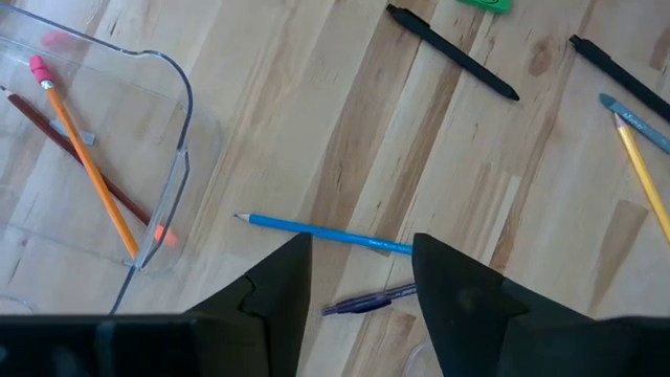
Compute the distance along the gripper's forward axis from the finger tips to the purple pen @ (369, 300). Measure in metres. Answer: 0.15 m.
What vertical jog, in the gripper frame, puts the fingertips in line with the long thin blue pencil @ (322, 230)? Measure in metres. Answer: Down 0.08 m.
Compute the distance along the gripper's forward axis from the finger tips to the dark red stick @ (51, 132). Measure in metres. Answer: 0.19 m.
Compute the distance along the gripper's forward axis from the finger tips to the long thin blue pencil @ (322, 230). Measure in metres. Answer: 0.17 m.
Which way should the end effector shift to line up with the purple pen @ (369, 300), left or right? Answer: Right.
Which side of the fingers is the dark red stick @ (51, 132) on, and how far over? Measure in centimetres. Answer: Left 26 cm.
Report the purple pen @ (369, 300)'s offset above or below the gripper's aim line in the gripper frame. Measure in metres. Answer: Down 0.14 m.
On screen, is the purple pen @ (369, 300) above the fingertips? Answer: No.
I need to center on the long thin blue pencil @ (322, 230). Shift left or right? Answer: Left.
